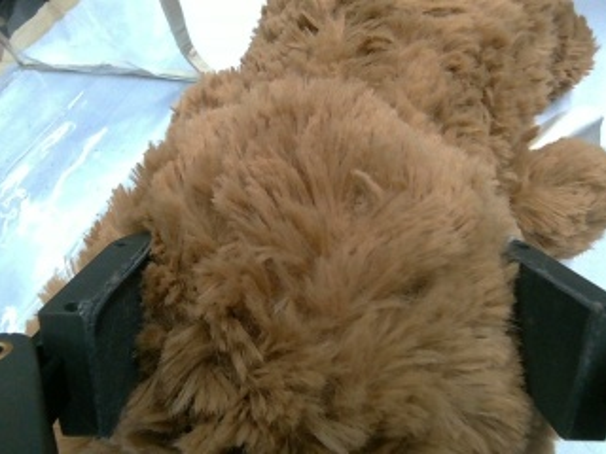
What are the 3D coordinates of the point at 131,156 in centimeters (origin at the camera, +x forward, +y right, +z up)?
(27.7, -11.8, 4.9)

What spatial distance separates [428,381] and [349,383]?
14 millimetres

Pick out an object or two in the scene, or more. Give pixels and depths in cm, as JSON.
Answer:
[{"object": "fluffy brown teddy bear", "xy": [332, 235], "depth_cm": 7.6}]

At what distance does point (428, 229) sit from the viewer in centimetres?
7.7

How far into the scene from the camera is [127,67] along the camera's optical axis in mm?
324

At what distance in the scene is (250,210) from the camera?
0.257ft

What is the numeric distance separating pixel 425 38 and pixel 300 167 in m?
0.08

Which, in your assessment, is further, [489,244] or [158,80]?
[158,80]

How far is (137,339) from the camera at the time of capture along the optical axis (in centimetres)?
7.6

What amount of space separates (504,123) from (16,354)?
144mm

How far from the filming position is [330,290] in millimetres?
73

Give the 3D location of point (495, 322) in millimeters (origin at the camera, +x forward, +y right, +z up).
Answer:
(80, 36, -18)

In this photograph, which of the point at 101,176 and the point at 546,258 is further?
the point at 101,176

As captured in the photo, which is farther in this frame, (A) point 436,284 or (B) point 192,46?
(B) point 192,46

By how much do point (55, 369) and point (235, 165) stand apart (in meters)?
0.05

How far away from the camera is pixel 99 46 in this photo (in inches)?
12.50

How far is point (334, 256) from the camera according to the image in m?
0.07

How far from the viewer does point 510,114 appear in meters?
0.14
